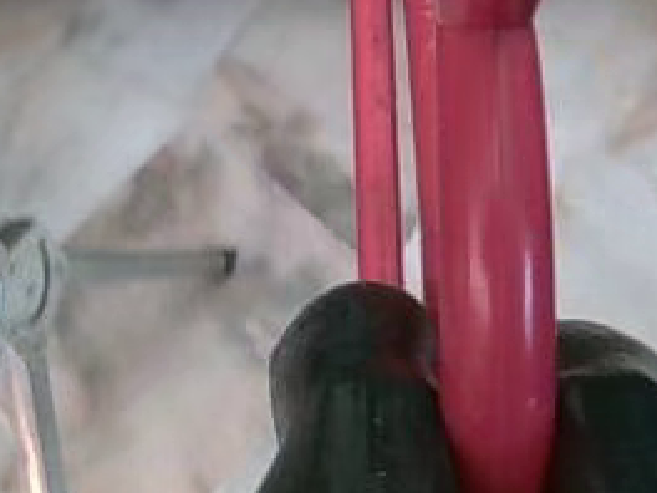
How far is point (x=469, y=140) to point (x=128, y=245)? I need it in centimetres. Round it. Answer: 96cm
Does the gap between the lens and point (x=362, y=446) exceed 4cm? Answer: yes
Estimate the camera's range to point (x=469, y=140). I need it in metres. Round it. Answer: 0.07m
